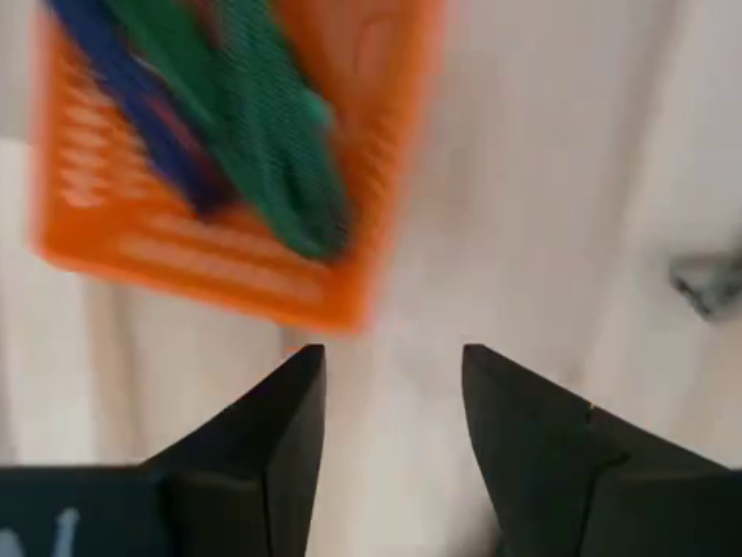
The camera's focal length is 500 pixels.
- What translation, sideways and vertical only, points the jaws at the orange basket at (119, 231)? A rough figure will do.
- Adjust 10 centimetres left and 1 centimetre up.
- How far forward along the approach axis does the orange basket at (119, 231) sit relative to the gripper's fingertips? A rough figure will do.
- The orange basket at (119, 231) is 8 centimetres ahead.
